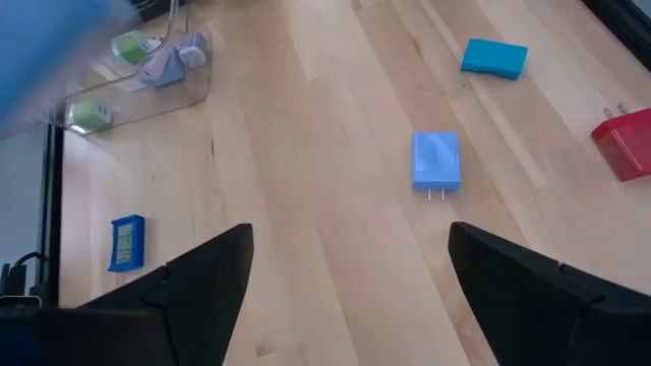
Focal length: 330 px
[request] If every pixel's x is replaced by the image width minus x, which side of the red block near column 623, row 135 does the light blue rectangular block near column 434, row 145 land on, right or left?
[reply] right
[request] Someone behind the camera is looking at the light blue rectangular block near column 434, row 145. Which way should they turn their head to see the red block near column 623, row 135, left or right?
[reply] right
